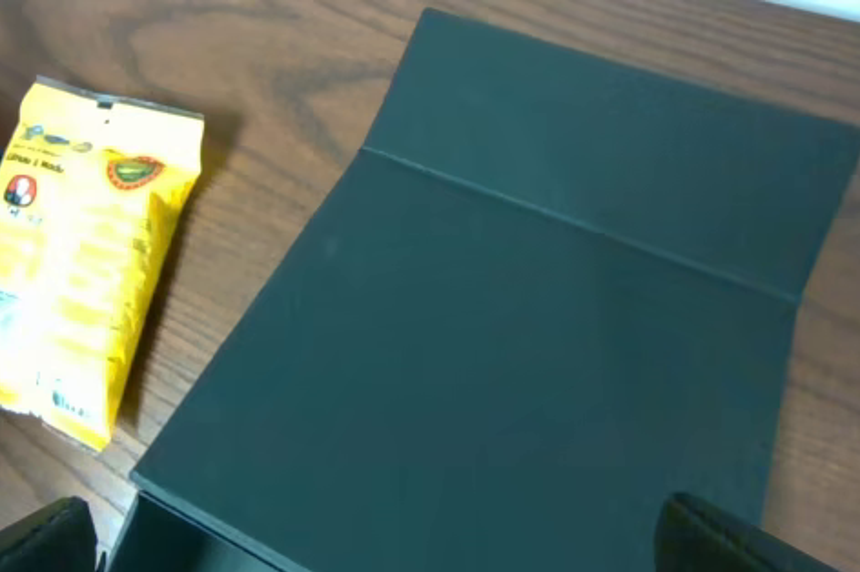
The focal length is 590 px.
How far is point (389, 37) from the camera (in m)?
0.293
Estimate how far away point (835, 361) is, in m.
0.236
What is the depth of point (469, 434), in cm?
21.1
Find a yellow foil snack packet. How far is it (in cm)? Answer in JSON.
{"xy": [102, 157], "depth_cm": 29.4}
